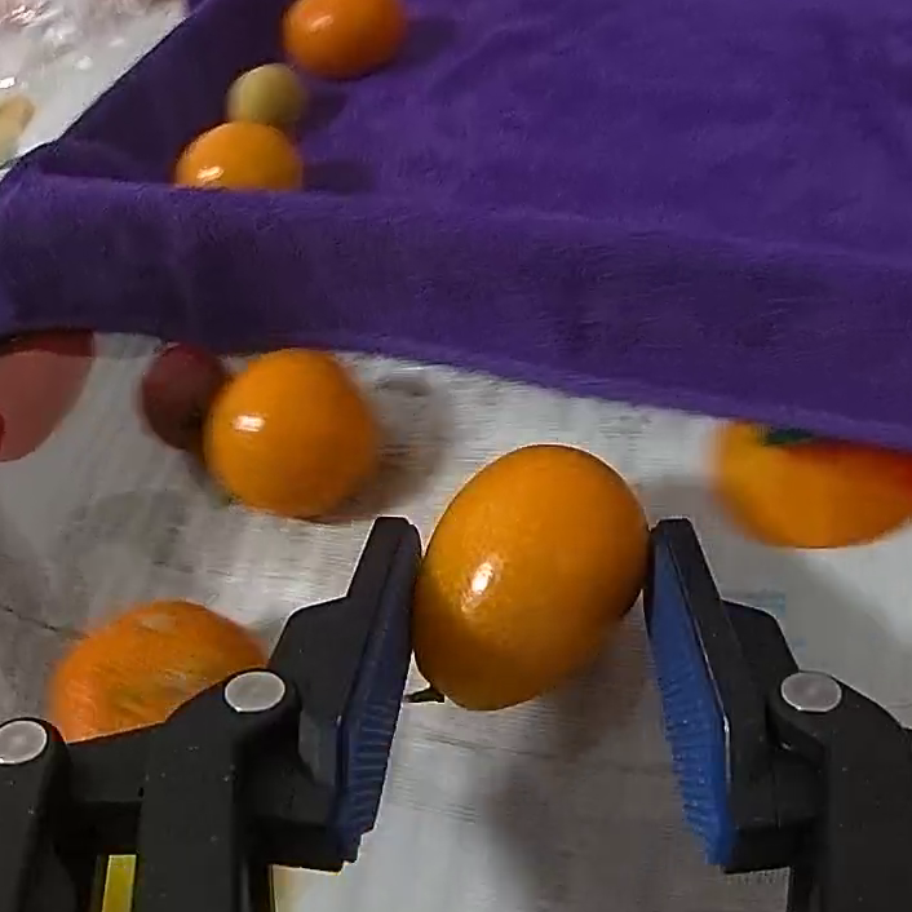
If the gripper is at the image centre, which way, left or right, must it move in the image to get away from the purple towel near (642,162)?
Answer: left
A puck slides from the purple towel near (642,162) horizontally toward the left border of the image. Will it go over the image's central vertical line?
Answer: yes
